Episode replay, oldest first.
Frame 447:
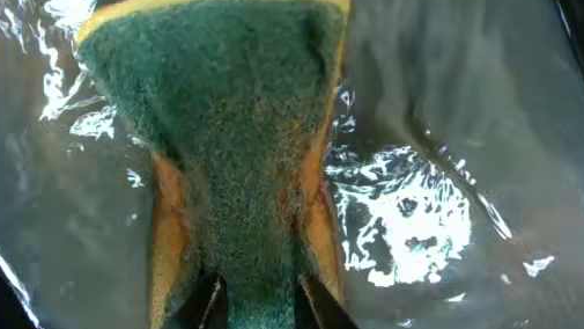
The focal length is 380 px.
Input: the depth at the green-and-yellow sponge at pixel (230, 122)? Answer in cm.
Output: 9.1 centimeters
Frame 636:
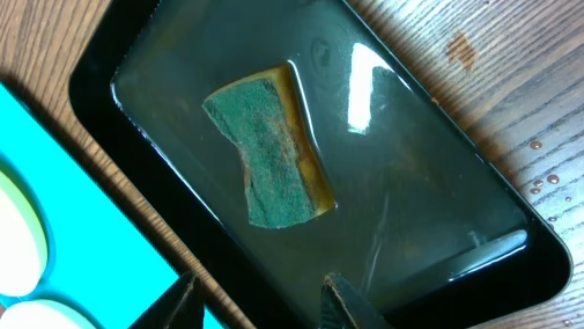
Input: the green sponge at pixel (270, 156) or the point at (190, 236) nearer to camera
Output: the green sponge at pixel (270, 156)
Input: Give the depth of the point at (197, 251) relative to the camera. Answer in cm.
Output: 26.4 centimeters
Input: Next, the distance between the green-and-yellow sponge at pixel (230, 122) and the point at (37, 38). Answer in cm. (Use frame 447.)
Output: 5.4 centimeters
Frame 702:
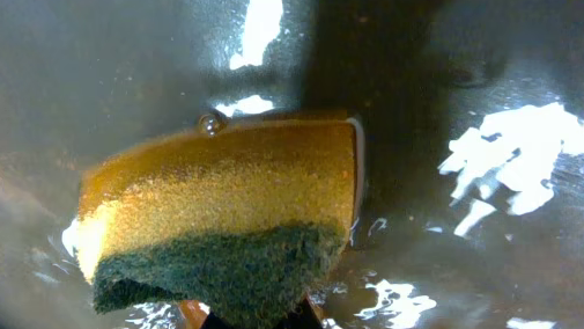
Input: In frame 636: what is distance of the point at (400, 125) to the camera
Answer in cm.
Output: 21.7 centimeters
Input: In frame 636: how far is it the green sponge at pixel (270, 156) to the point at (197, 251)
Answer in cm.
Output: 9.3 centimeters
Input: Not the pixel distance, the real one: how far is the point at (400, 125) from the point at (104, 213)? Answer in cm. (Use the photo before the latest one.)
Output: 27.7 centimeters
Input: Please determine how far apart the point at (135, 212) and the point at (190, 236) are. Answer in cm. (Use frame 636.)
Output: 9.2 centimeters
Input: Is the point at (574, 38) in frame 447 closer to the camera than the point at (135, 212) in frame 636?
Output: yes
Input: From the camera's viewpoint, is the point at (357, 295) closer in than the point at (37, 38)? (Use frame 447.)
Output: no
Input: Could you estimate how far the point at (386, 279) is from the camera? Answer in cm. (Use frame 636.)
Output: 25.4 centimeters
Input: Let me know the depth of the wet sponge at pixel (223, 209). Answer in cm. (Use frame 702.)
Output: 7.1 centimeters
